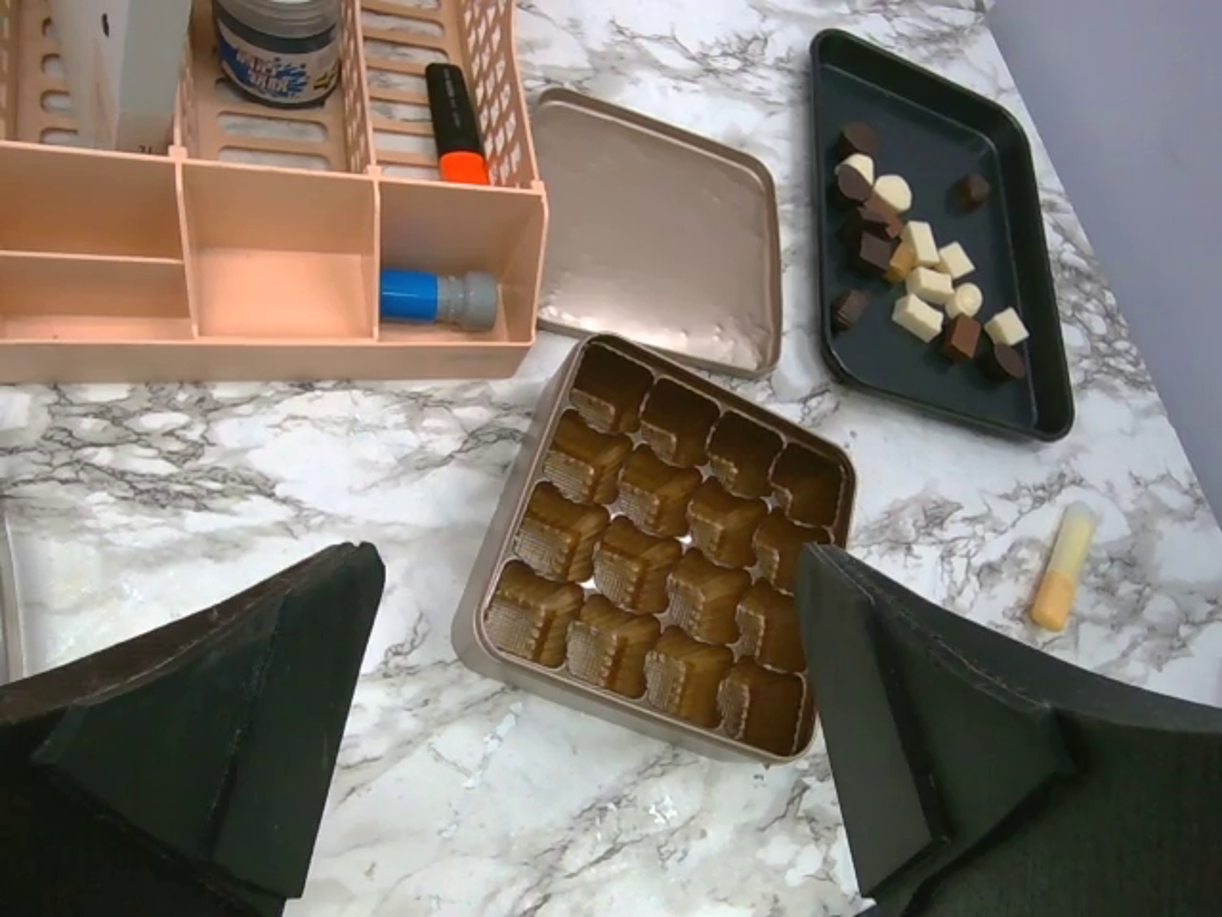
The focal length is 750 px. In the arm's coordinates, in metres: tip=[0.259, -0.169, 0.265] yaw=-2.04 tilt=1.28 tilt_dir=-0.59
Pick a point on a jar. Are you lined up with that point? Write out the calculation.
Jar: pixel (277, 48)
Where the gripper would land, going straight down: (411, 685)
Error right in the image ~ -0.112 m
Error up in the image ~ 0.316 m
Image right, in the arm's axes = (cos(yaw), sin(yaw)) = (cos(-2.04), sin(-2.04)) = (-0.452, -0.892)
Image up, in the arm's axes = (-sin(yaw), cos(yaw)) = (0.892, -0.452)
Move = error right * image right + error up * image up = -0.112 * (-0.452, -0.892) + 0.316 * (0.892, -0.452) = (0.332, -0.043) m
Target = tip + move = (0.259, -0.169) + (0.332, -0.043) = (0.591, -0.212) m
Distance to move = sqrt(0.332**2 + (-0.043)**2) = 0.335 m
Lined up (within 0.02 m)? 0.335 >= 0.02, so no
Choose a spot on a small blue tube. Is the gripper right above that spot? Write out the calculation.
Small blue tube: pixel (430, 297)
Where the gripper would land, going straight down: (411, 685)
Error right in the image ~ -0.015 m (as if seen from straight overhead; perspective puts the point's pixel right of the landing spot)
Error up in the image ~ 0.199 m
Image right, in the arm's axes = (cos(yaw), sin(yaw)) = (cos(-2.04), sin(-2.04)) = (-0.452, -0.892)
Image up, in the arm's axes = (-sin(yaw), cos(yaw)) = (0.892, -0.452)
Move = error right * image right + error up * image up = -0.015 * (-0.452, -0.892) + 0.199 * (0.892, -0.452) = (0.184, -0.077) m
Target = tip + move = (0.259, -0.169) + (0.184, -0.077) = (0.443, -0.246) m
Distance to move = sqrt(0.184**2 + (-0.077)**2) = 0.199 m
Lined up (within 0.02 m)? 0.199 >= 0.02, so no
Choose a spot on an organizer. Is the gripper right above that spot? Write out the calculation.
Organizer: pixel (268, 249)
Where the gripper would land, going straight down: (411, 685)
Error right in the image ~ -0.098 m
Error up in the image ~ 0.207 m
Image right, in the arm's axes = (cos(yaw), sin(yaw)) = (cos(-2.04), sin(-2.04)) = (-0.452, -0.892)
Image up, in the arm's axes = (-sin(yaw), cos(yaw)) = (0.892, -0.452)
Move = error right * image right + error up * image up = -0.098 * (-0.452, -0.892) + 0.207 * (0.892, -0.452) = (0.229, -0.006) m
Target = tip + move = (0.259, -0.169) + (0.229, -0.006) = (0.488, -0.175) m
Distance to move = sqrt(0.229**2 + (-0.006)**2) = 0.229 m
Lined up (within 0.02 m)? 0.229 >= 0.02, so no
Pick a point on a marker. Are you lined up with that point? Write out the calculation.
Marker: pixel (451, 125)
Where the gripper would land, going straight down: (411, 685)
Error right in the image ~ -0.014 m (as if seen from straight overhead; perspective puts the point's pixel right of the landing spot)
Error up in the image ~ 0.325 m
Image right, in the arm's axes = (cos(yaw), sin(yaw)) = (cos(-2.04), sin(-2.04)) = (-0.452, -0.892)
Image up, in the arm's axes = (-sin(yaw), cos(yaw)) = (0.892, -0.452)
Move = error right * image right + error up * image up = -0.014 * (-0.452, -0.892) + 0.325 * (0.892, -0.452) = (0.296, -0.134) m
Target = tip + move = (0.259, -0.169) + (0.296, -0.134) = (0.555, -0.303) m
Distance to move = sqrt(0.296**2 + (-0.134)**2) = 0.325 m
Lined up (within 0.02 m)? 0.325 >= 0.02, so no
